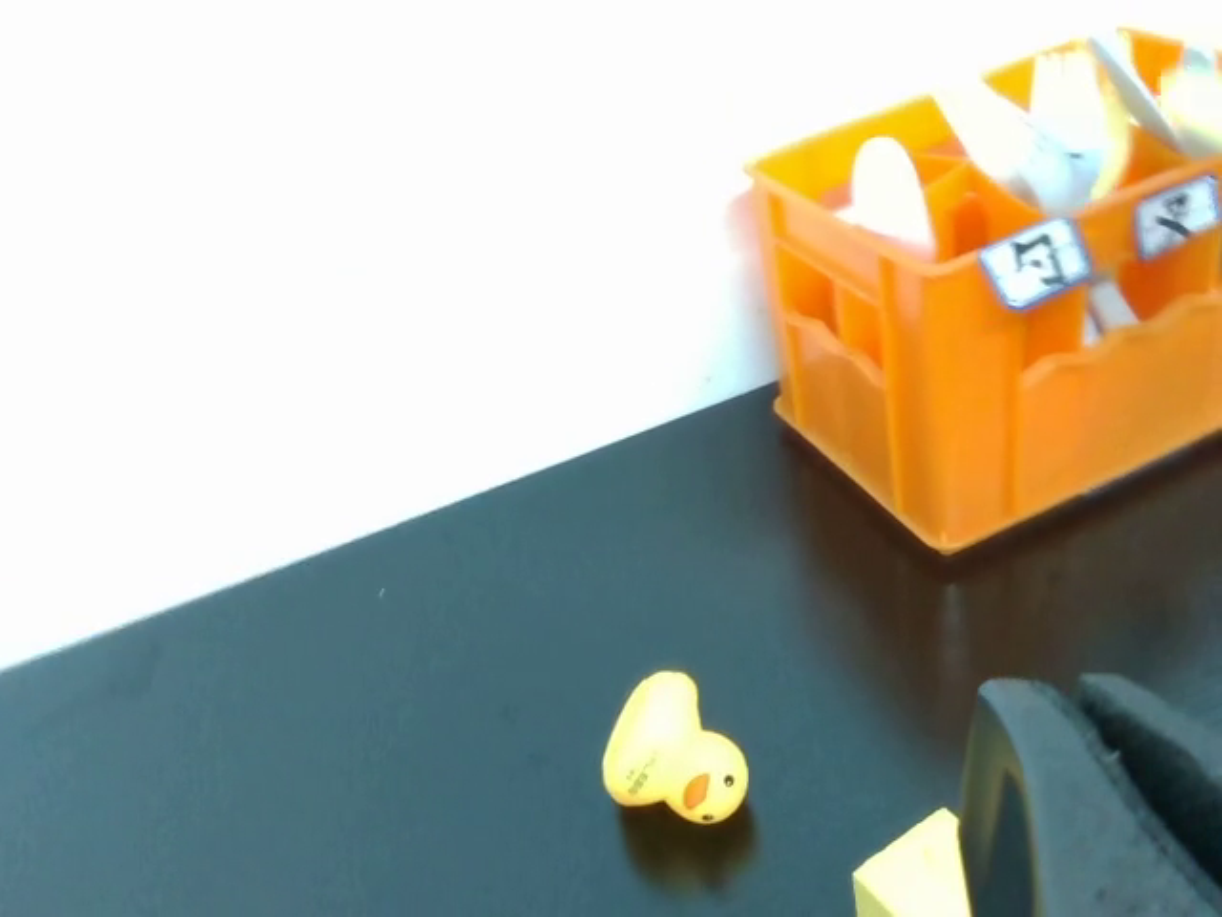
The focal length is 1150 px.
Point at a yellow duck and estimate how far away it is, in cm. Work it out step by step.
Pixel: (673, 751)
Edges: (613, 729), (745, 761)
Span in the image = sqrt((745 - 613)^2 + (761 - 729)^2) = 136 px
Actual span: about 4.6 cm
Distance = focal length * actual span / span in the image = 1150 * 4.6 / 136 = 38.9 cm
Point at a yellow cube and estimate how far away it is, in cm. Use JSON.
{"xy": [927, 881], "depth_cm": 32.2}
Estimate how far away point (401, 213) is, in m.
0.500
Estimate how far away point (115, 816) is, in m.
0.459
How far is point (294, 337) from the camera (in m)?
0.513
